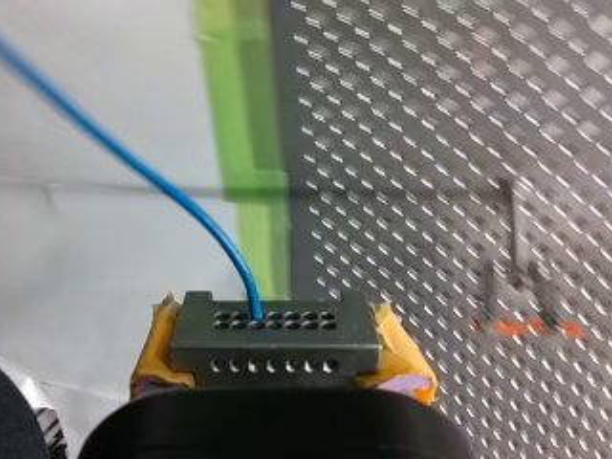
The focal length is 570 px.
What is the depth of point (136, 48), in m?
0.42
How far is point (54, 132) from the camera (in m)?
0.48
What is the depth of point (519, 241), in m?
0.38
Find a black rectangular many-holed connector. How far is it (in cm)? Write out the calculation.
Position in the image: (312, 347)
Opposite edges: (173, 339), (377, 339)
Size in the image = 377 - 173 = 204 px
True size ≈ 4.1 cm
Depth = focal length * true size / size in the image = 570 * 4.1 / 204 = 11.5 cm
